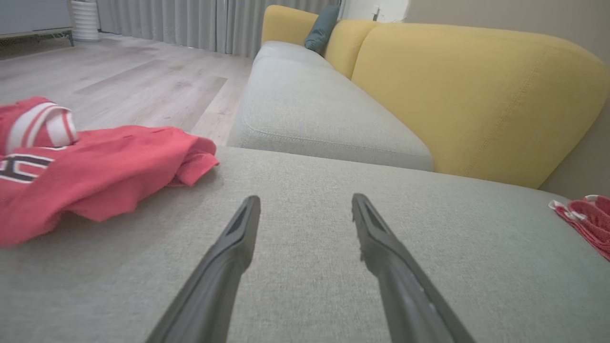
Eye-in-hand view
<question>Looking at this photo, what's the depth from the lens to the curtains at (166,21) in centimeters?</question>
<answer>296.1 centimeters.</answer>
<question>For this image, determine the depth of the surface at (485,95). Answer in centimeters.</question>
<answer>56.6 centimeters.</answer>
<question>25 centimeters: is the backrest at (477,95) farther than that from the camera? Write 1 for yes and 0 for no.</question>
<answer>1</answer>
